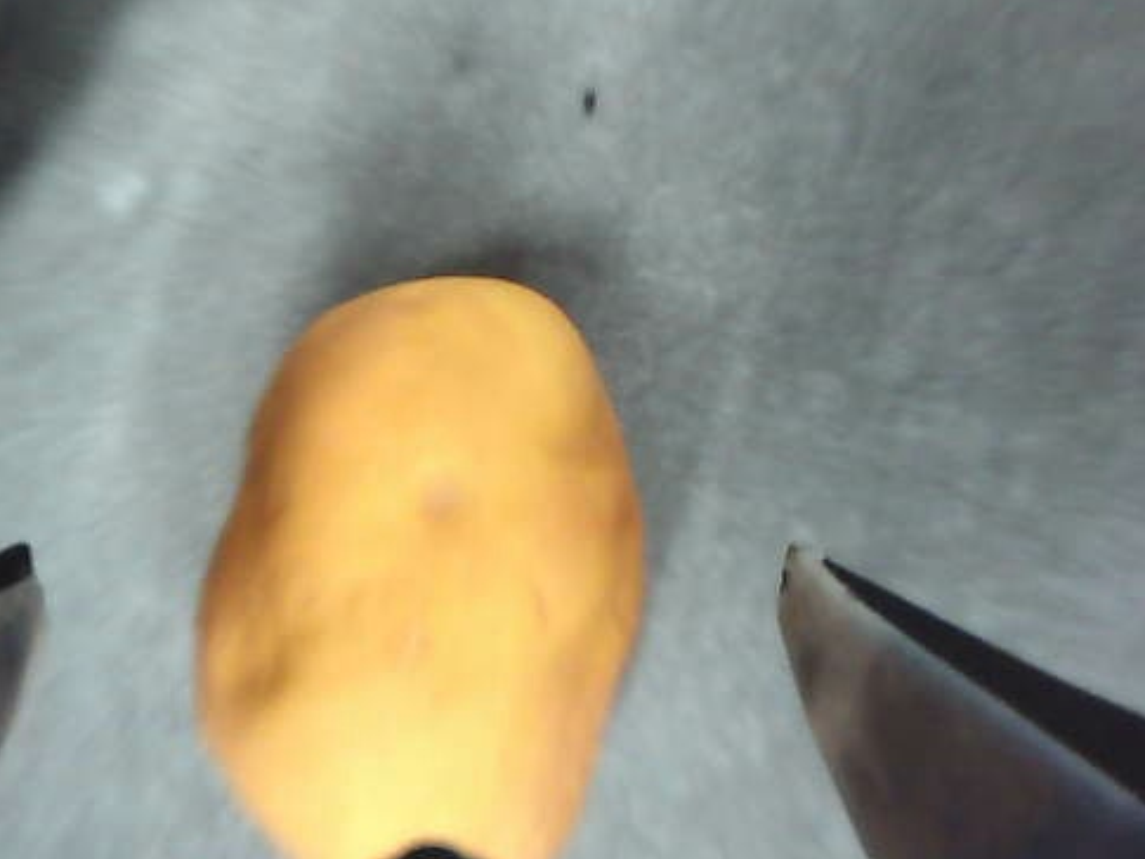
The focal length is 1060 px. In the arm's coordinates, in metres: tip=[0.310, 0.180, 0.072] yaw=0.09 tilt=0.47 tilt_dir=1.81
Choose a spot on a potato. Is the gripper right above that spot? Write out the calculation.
Potato: at (426, 584)
Where the gripper would land: (414, 572)
Error right in the picture: about 0.002 m
Error up in the picture: about -0.001 m
Picture right, in the arm's axes = (cos(yaw), sin(yaw)) = (cos(0.09), sin(0.09)) = (0.996, 0.090)
Picture up, in the arm's axes = (-sin(yaw), cos(yaw)) = (-0.090, 0.996)
Move = error right * picture right + error up * picture up = 0.002 * (0.996, 0.090) + (-0.001) * (-0.090, 0.996) = (0.002, -0.001) m
Target = tip + move = (0.310, 0.180) + (0.002, -0.001) = (0.312, 0.179) m
Distance to move = sqrt(0.002^2 + (-0.001)^2) = 0.002 m
Lined up (within 0.02 m)? 0.002 < 0.02, so yes
